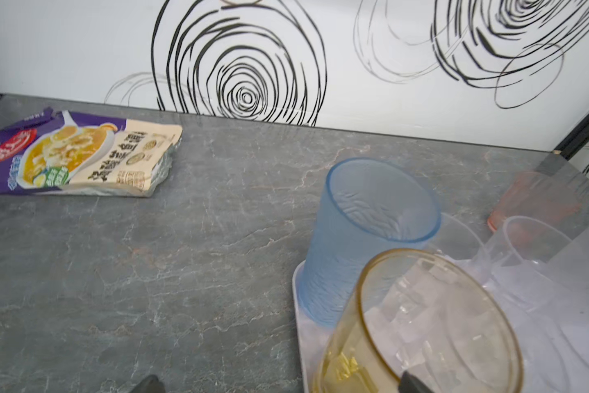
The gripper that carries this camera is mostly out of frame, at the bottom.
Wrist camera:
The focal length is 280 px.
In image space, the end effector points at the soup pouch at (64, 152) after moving up.
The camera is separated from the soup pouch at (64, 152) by 0.35 m.
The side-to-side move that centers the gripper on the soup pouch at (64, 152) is 0.27 m to the left.
